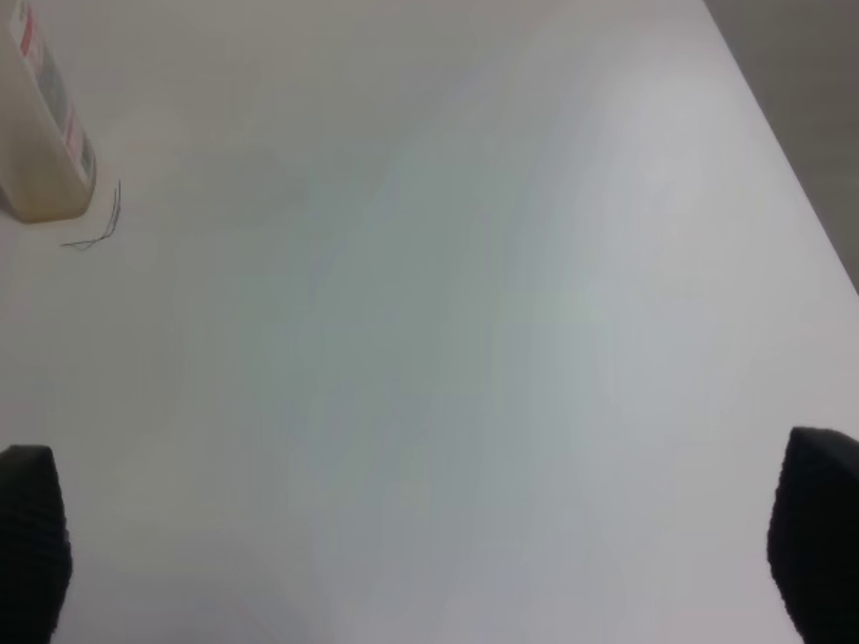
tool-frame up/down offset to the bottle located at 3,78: 0.7 inches up
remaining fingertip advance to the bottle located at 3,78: 12.2 inches
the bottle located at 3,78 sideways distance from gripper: 7.2 inches to the left
